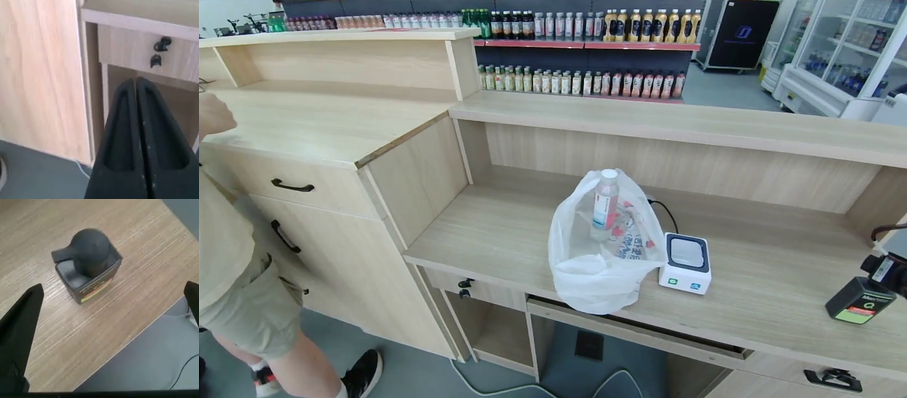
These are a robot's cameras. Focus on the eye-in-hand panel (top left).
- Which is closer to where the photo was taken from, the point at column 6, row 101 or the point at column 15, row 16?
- the point at column 15, row 16
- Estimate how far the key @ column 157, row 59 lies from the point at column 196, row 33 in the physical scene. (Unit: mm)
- 97 millimetres
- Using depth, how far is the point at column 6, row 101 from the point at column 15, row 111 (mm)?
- 45 millimetres
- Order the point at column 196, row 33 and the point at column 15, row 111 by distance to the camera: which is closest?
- the point at column 196, row 33
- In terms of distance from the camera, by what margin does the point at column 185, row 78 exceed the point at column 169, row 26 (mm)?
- 99 millimetres
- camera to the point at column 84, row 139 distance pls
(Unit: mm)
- 936 millimetres
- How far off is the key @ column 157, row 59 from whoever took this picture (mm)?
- 599 millimetres
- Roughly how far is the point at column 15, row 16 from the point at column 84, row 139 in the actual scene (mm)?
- 457 millimetres
